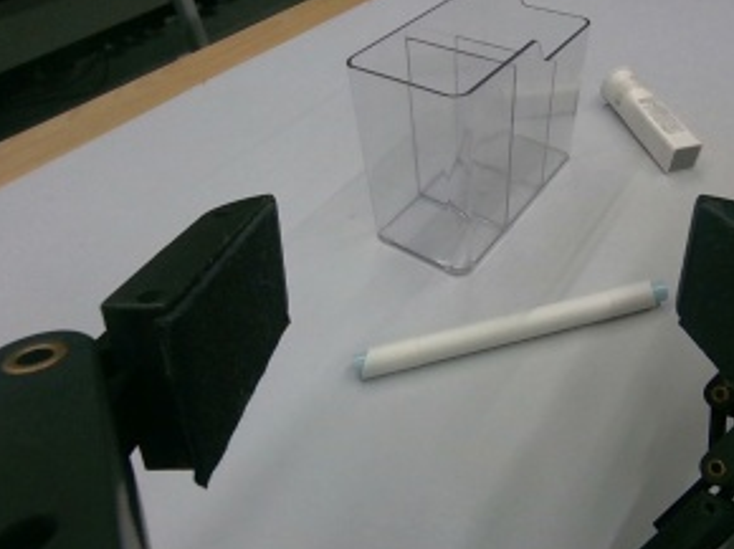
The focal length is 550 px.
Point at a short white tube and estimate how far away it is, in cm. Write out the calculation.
Location: (671, 145)
Endpoints: (635, 132), (667, 107)
Span in pixels = sqrt((667 - 635)^2 + (132 - 107)^2) = 41 px
Physical span: about 2.4 cm
Distance = focal length * physical span / span in pixels = 550 * 2.4 / 41 = 32.2 cm
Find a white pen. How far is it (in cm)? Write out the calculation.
Location: (403, 355)
Endpoints: (358, 366), (668, 290)
Span in pixels = sqrt((668 - 358)^2 + (366 - 290)^2) = 319 px
Physical span: about 14.7 cm
Distance = focal length * physical span / span in pixels = 550 * 14.7 / 319 = 25.3 cm
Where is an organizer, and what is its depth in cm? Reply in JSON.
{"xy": [451, 132], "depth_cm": 22.2}
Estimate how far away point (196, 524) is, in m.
0.20
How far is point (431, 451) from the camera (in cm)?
21.8
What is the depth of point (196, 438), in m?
0.07
